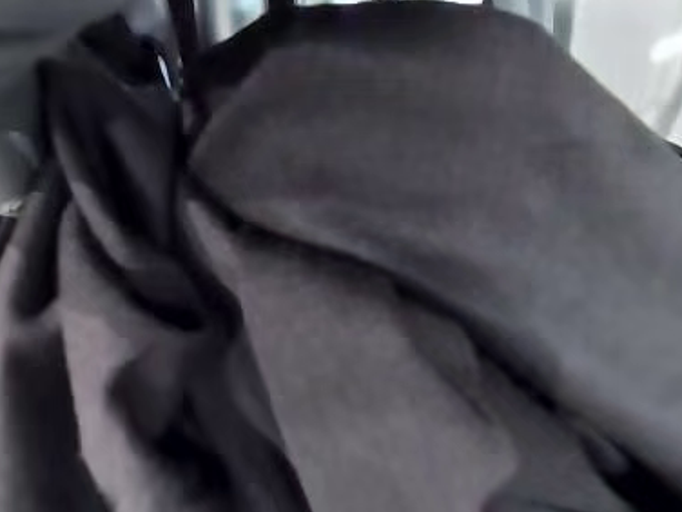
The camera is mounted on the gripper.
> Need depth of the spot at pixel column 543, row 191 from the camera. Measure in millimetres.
82
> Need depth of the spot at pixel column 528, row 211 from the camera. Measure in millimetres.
82
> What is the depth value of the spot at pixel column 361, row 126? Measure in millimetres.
85
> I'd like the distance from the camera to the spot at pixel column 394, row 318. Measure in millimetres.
80
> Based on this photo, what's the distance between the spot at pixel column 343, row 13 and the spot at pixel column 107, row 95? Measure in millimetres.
40
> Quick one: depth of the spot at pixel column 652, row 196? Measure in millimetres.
81
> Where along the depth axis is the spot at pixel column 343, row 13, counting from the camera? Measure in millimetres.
90
